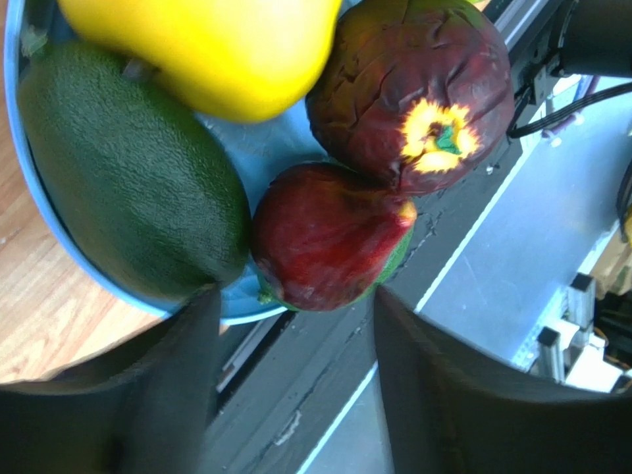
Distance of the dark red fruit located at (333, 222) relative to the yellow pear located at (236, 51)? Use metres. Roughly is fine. 0.06 m.
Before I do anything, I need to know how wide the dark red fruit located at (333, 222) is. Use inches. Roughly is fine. 2 in.
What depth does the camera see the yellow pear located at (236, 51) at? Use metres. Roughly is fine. 0.10 m.
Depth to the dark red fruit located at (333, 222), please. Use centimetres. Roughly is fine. 13 cm.
